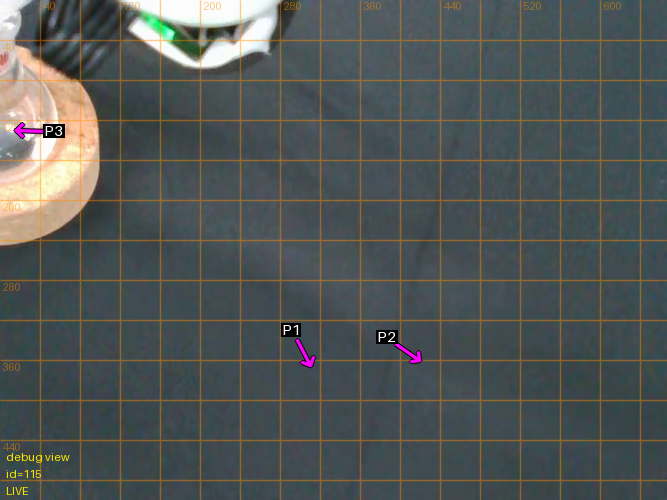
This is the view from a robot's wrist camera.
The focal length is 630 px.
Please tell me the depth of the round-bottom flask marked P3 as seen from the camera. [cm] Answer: 23.4 cm
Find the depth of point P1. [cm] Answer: 28.4 cm
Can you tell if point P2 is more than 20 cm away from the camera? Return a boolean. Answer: True
